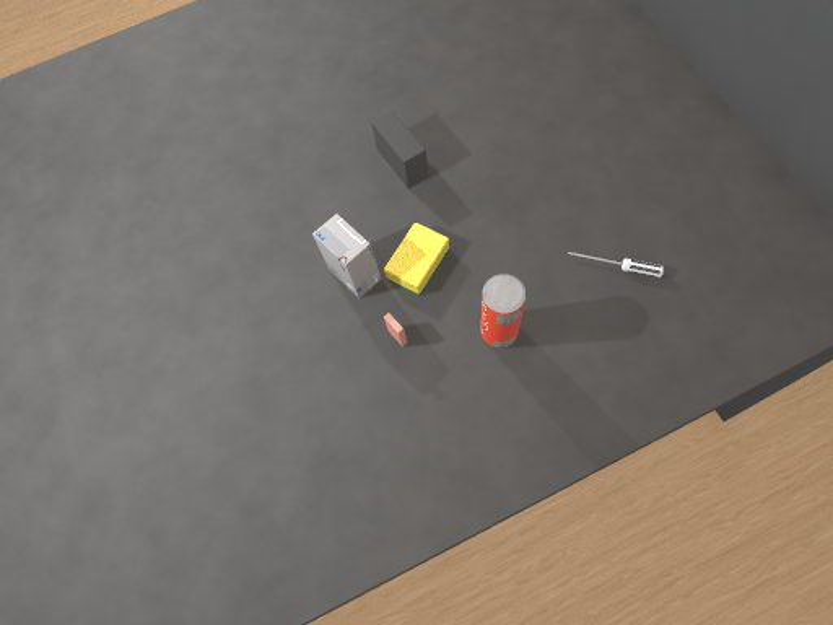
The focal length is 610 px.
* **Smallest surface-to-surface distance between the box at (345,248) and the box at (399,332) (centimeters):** 7.0
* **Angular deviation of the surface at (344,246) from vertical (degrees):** 89
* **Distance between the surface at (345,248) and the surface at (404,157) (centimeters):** 19.2
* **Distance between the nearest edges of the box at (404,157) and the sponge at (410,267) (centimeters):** 8.3
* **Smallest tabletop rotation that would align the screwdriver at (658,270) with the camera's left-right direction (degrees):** 16
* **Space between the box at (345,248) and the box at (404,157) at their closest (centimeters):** 14.0
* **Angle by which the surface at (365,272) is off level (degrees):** 90
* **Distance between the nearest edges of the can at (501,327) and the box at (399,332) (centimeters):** 10.6
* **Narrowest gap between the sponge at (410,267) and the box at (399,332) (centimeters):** 6.0
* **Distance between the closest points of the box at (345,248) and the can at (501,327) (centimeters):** 16.7
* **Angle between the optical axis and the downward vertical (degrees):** 23
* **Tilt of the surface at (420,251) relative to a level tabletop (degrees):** 0
